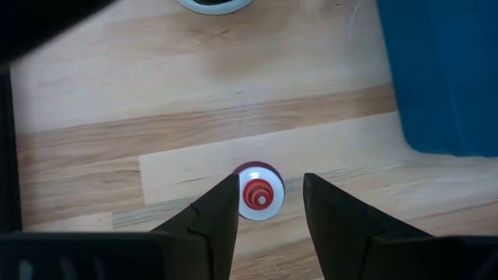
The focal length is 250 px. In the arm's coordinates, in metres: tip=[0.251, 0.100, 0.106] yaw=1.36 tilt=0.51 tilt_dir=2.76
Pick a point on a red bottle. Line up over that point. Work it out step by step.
Red bottle: pixel (259, 193)
Where the gripper would land: (268, 185)
Offset right in the picture ≈ -0.004 m
Offset up in the picture ≈ -0.004 m
Picture right, in the arm's axes = (cos(yaw), sin(yaw)) = (cos(1.36), sin(1.36)) = (0.209, 0.978)
Picture up, in the arm's axes = (-sin(yaw), cos(yaw)) = (-0.978, 0.209)
Move = offset right × picture right + offset up × picture up = -0.004 × (0.209, 0.978) + (-0.004) × (-0.978, 0.209) = (0.003, -0.005) m
New position = tip + move = (0.251, 0.100) + (0.003, -0.005) = (0.254, 0.095) m
Distance to move = √(0.003² + (-0.005)²) = 0.006 m
Lined up to begin with (within 0.02 m)? 0.006 < 0.02, so yes
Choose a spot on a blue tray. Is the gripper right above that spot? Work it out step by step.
Blue tray: pixel (443, 74)
Where the gripper would land: (268, 185)
Offset right in the picture ≈ 0.127 m
Offset up in the picture ≈ 0.075 m
Picture right, in the arm's axes = (cos(yaw), sin(yaw)) = (cos(1.36), sin(1.36)) = (0.209, 0.978)
Picture up, in the arm's axes = (-sin(yaw), cos(yaw)) = (-0.978, 0.209)
Move = offset right × picture right + offset up × picture up = 0.127 × (0.209, 0.978) + 0.075 × (-0.978, 0.209) = (-0.047, 0.140) m
New position = tip + move = (0.251, 0.100) + (-0.047, 0.140) = (0.204, 0.240) m
Distance to move = √((-0.047)² + 0.140²) = 0.148 m
Lined up (within 0.02 m)? 0.148 ≥ 0.02, so no
